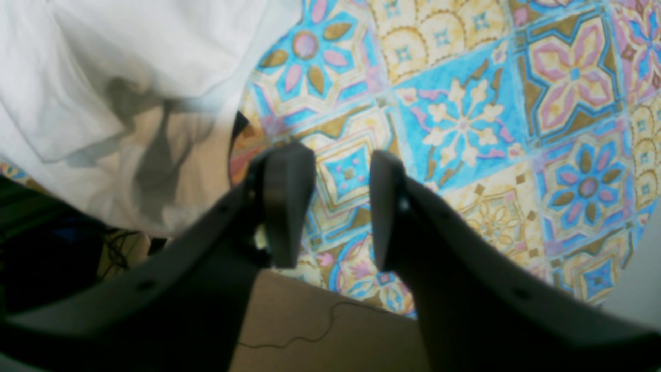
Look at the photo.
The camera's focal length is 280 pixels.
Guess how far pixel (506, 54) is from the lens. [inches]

Approximately 7.7 in.

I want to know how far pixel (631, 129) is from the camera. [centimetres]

Approximately 22.2 cm.

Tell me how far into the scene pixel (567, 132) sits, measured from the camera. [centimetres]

Approximately 21.5 cm.

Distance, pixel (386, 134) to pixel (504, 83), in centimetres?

Approximately 9.2 cm.

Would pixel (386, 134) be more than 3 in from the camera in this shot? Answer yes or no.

Yes.

